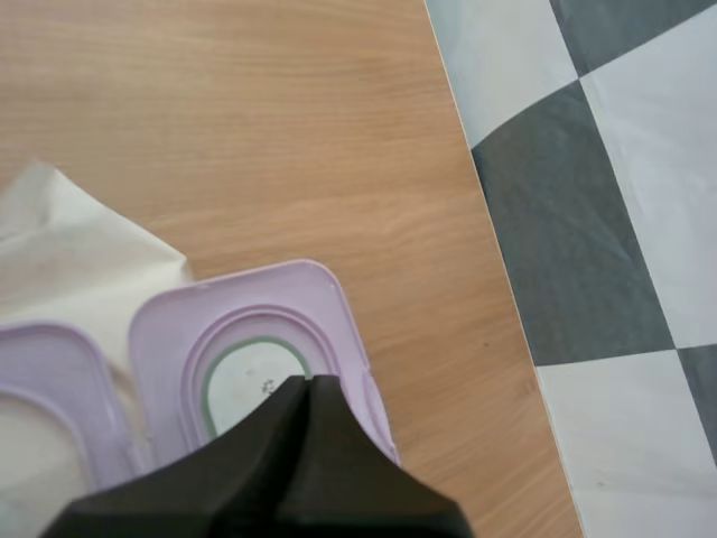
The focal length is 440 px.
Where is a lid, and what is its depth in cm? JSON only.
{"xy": [217, 342], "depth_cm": 12.3}
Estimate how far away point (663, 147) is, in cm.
21.0
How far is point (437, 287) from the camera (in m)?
0.26
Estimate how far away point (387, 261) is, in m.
0.24
